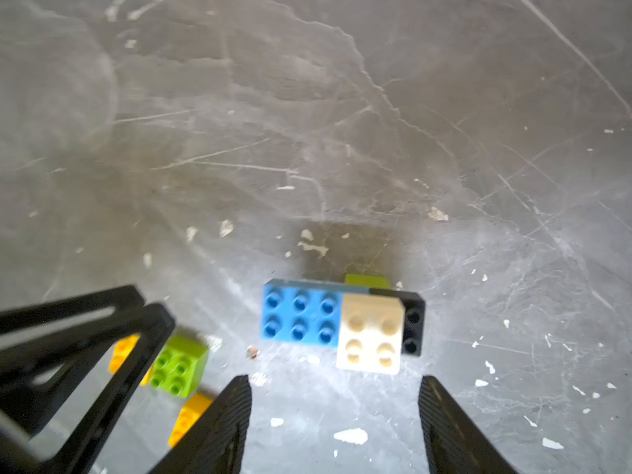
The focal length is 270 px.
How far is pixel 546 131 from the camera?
0.188 meters

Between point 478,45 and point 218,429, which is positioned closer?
point 218,429

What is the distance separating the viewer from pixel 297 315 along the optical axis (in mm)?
152

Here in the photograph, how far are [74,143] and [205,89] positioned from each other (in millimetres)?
121

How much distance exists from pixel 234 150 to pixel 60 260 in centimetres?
17.8

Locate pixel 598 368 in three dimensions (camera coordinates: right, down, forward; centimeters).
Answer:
(21.8, 9.5, 19.1)

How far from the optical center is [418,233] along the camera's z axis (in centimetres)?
20.3

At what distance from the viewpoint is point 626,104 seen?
0.181 m

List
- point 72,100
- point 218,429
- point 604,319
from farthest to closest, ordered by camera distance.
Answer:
point 72,100
point 604,319
point 218,429

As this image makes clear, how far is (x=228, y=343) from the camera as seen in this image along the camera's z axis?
227mm

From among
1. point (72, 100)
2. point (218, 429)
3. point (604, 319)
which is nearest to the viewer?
point (218, 429)

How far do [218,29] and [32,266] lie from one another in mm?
247

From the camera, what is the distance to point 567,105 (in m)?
0.186

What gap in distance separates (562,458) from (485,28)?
0.316m

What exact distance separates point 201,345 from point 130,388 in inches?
4.37

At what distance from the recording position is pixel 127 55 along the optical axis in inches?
8.86

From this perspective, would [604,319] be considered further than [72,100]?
No

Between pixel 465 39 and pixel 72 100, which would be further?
pixel 72 100

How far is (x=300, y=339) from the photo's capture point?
15.1cm

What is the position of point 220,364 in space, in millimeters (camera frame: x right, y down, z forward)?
(-80, 101, 229)

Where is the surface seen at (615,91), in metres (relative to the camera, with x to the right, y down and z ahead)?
(0.219, -0.099, 0.181)

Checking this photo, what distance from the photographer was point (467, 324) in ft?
0.662

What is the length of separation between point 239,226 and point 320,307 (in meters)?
0.108
